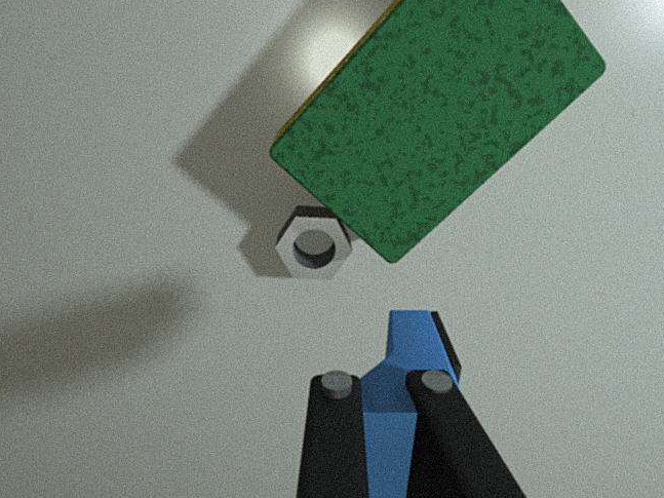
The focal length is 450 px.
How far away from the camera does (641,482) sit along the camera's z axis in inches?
12.36

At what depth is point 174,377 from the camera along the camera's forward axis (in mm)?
264

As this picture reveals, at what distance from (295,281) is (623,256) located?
0.177 meters

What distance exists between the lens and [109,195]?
219 millimetres

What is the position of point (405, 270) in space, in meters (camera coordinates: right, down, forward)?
(0.039, 0.012, 0.241)

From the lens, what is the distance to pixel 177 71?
19.8cm

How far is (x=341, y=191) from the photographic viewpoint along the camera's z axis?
0.597 feet

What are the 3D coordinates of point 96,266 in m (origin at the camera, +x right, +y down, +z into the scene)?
(-0.121, 0.009, 0.234)

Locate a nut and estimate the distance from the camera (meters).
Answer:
[308, 261], 0.226 meters

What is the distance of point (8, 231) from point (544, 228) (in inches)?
10.64

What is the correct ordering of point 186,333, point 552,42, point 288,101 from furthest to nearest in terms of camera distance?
1. point 186,333
2. point 288,101
3. point 552,42

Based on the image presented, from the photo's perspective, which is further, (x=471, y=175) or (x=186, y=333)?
(x=186, y=333)

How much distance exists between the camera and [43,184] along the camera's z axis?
0.216 meters

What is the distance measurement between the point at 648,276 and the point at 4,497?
1.376 feet

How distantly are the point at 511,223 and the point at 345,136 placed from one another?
11.0 cm

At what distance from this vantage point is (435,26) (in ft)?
0.521

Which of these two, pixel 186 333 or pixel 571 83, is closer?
pixel 571 83

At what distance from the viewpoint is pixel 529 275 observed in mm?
245

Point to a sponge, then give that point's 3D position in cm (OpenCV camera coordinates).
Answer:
(435,102), at (3.9, -5.5, 16.9)
